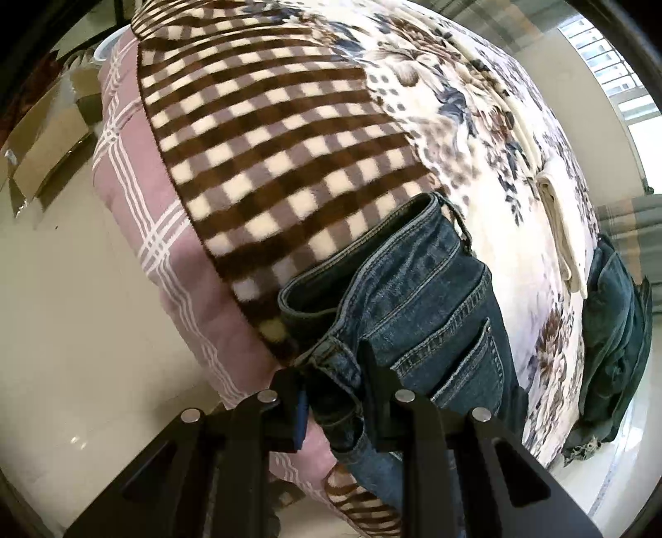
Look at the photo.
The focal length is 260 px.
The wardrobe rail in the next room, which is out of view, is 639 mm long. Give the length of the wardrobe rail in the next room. 639 mm
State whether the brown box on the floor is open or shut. open
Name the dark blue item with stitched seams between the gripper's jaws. a pair of jeans
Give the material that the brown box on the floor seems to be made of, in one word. cardboard
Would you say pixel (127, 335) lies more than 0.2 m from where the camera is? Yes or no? Yes.
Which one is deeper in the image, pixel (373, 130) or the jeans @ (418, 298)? Pixel (373, 130).
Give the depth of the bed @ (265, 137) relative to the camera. 0.148 m.
